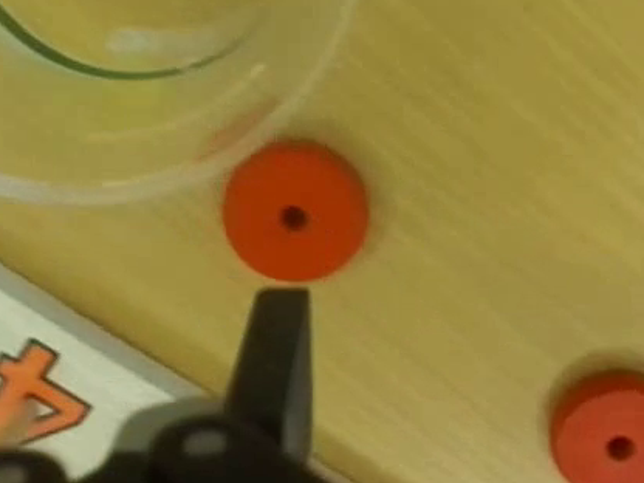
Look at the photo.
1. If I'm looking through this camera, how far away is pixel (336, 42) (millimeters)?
278 millimeters
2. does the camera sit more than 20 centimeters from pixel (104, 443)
Yep
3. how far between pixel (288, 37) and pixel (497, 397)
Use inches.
4.5 inches
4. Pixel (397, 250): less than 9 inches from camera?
Nope
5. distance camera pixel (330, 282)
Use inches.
12.1 inches
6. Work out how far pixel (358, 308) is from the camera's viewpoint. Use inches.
12.2 inches
